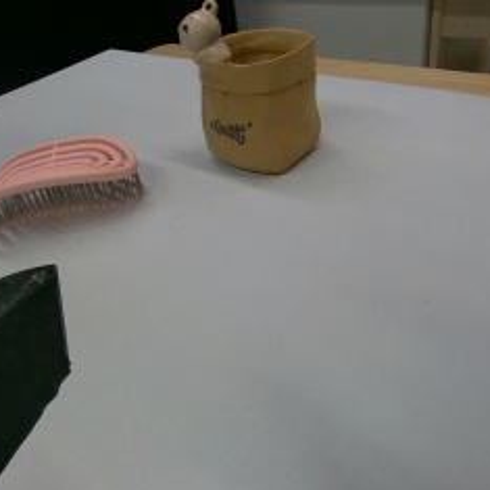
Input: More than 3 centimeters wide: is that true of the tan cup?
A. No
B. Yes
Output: B. Yes
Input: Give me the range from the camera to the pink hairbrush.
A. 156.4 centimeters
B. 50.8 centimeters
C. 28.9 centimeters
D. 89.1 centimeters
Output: C. 28.9 centimeters
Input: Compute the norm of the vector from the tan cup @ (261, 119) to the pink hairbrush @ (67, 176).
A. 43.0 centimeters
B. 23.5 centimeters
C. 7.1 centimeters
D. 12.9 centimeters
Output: D. 12.9 centimeters
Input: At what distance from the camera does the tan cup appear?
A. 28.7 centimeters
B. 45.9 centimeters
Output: A. 28.7 centimeters
